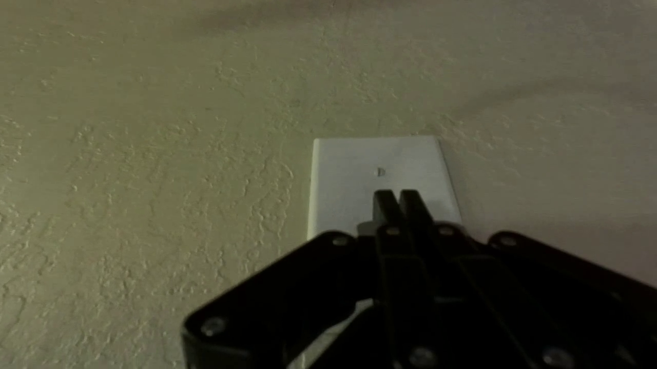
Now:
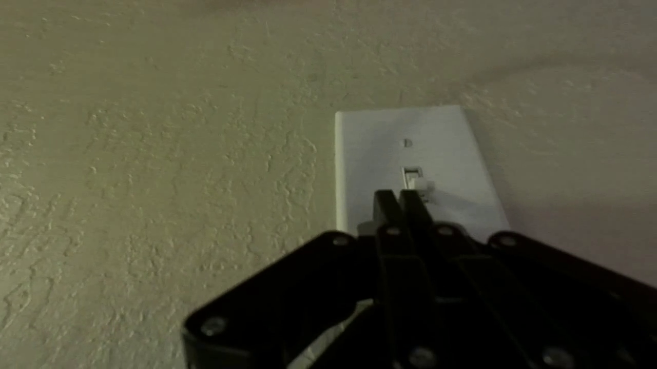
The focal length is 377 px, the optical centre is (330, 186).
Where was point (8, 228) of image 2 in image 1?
out of view
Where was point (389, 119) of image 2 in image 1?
[365, 147]
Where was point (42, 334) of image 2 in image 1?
[10, 354]
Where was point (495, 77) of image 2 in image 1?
[470, 108]
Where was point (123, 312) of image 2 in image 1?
[91, 334]
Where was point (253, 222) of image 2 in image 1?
[225, 247]
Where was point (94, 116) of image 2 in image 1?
[80, 134]
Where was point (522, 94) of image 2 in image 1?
[495, 126]
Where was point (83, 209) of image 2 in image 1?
[61, 228]
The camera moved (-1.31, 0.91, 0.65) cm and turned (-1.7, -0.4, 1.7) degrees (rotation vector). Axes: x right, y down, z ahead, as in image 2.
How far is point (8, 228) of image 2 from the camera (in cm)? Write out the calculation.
Same point in image 1: out of view, so can't triangulate
Depth by eye: about 20.2 cm
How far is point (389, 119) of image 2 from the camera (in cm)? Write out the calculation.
Same point in image 1: (365, 147)
Lens distortion: small
With the camera's turn undone = (365, 147) rotated by (1.7, 0.4, -1.7) degrees = (366, 135)
Shift in x = 366 - 389 = -23 px
Pixels from centre = 366 - 330 = 36 px
Depth = (focal length * move right - pixels from centre * move ahead) / shift = (377 * (-1.31) - 36 * 0.65) / (-23) = (-493.87 - 23.4) / (-23) = -517.27 / (-23) = 22.5 cm
